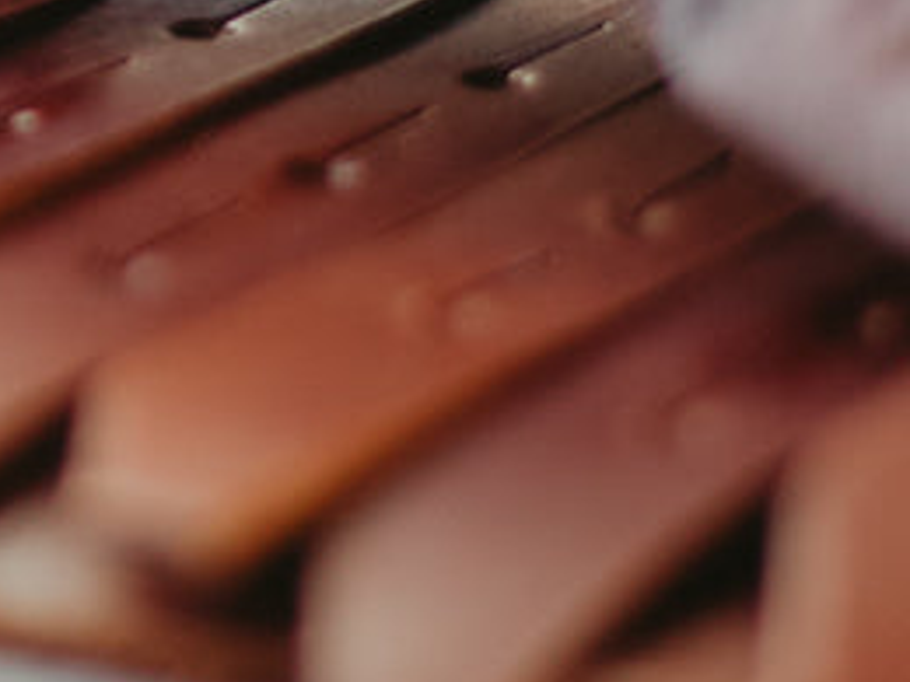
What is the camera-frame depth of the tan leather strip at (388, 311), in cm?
67.0
